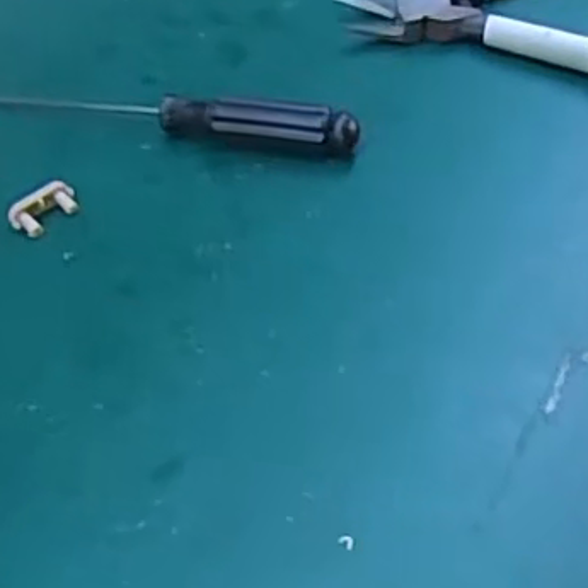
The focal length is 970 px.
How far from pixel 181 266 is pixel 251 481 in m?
0.071

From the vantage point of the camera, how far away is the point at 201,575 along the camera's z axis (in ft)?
0.679

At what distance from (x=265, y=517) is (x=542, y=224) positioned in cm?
11.6

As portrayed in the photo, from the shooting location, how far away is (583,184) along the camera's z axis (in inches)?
10.91

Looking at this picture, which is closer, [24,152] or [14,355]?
[14,355]

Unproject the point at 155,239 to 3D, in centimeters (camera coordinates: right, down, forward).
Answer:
(-3.9, -1.5, 27.6)

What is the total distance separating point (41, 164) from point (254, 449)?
123 mm

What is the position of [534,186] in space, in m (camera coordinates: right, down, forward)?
(0.070, -0.031, 0.280)

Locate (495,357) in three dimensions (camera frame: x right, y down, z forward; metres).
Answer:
(0.050, 0.016, 0.239)

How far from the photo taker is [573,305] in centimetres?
24.7

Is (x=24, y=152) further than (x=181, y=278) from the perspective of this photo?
Yes

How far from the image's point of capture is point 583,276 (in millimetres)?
253

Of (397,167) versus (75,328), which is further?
(397,167)

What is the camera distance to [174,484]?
0.732 ft

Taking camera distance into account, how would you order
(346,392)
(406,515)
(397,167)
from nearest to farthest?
(406,515) → (346,392) → (397,167)

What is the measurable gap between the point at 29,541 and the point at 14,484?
1.6 cm

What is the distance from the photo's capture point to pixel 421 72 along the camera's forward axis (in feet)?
1.043

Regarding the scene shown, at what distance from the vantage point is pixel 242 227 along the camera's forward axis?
0.274 metres

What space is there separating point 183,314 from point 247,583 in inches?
3.07

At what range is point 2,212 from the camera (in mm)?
282

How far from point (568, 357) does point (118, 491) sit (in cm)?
11.2

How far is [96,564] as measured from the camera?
8.30 inches

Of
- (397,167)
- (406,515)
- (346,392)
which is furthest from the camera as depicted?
(397,167)
